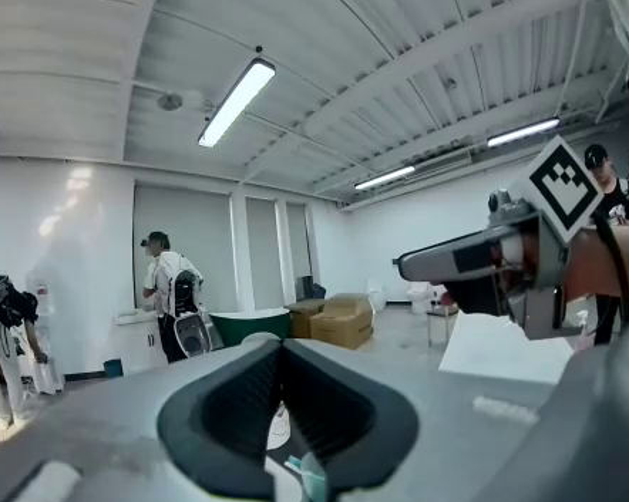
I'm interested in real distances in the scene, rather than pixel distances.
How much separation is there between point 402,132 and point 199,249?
11.014 ft

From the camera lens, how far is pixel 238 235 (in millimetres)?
3231

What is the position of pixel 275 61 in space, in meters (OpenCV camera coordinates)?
(-0.252, -1.519, 1.329)

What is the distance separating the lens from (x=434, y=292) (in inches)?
157.63

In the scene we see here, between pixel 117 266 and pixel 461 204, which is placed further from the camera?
pixel 461 204

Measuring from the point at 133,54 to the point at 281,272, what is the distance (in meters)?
3.594

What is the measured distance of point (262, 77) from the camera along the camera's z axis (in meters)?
1.178

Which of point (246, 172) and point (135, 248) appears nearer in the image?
point (135, 248)

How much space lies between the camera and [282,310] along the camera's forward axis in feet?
10.206

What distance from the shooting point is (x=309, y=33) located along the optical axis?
1.119m

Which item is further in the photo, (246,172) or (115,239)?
(246,172)

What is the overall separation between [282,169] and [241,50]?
2269 mm

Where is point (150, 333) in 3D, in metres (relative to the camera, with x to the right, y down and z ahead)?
(-1.645, 0.911, 1.767)

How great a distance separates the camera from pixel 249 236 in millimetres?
3440

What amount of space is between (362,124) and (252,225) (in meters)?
2.290

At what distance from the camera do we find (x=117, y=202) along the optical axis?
1916 mm

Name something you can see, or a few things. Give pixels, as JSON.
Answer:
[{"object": "cup", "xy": [310, 479]}]

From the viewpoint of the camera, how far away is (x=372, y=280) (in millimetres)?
4831
